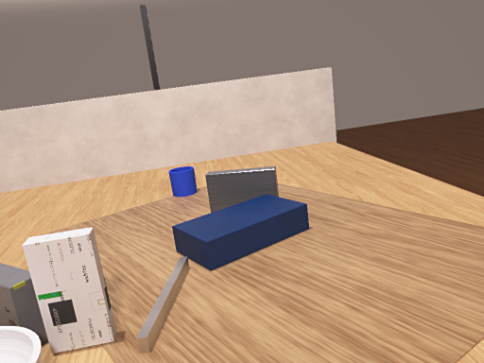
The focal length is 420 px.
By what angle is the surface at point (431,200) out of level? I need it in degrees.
0
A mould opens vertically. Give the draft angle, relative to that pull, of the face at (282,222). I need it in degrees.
0
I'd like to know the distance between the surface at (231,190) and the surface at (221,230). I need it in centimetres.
14.1
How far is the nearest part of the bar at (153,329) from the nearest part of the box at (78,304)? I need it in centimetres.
2.7
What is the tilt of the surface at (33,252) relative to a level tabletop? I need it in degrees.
90
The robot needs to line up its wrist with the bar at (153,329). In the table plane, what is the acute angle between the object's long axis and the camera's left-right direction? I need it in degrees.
85
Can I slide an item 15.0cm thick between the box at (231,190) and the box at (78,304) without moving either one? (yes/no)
yes
